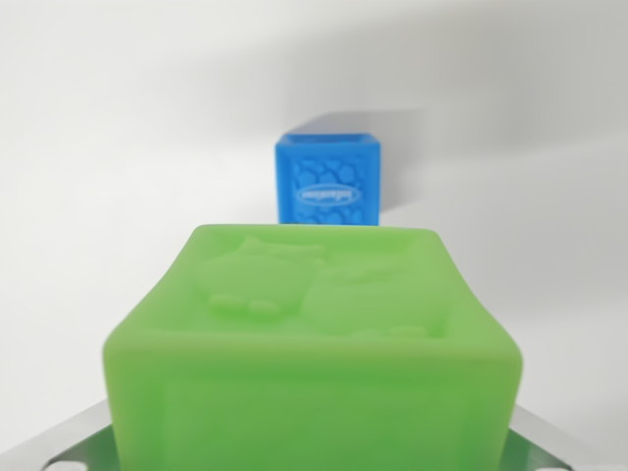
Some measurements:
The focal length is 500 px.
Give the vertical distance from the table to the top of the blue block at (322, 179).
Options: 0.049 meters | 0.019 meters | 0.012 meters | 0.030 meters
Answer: 0.049 meters
